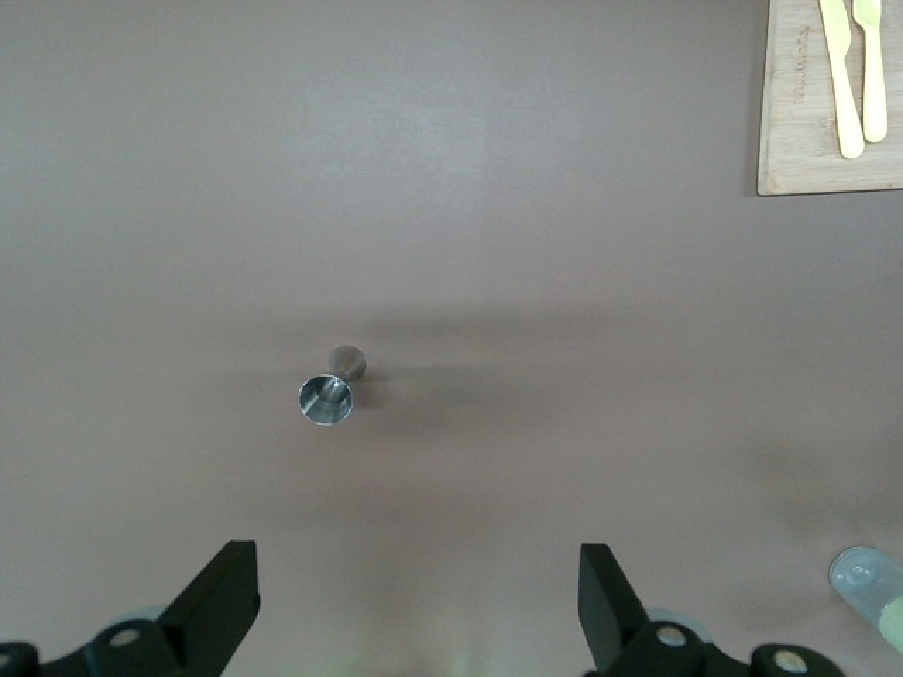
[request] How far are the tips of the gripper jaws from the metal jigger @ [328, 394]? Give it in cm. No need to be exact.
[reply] The metal jigger @ [328, 394] is 34 centimetres away.
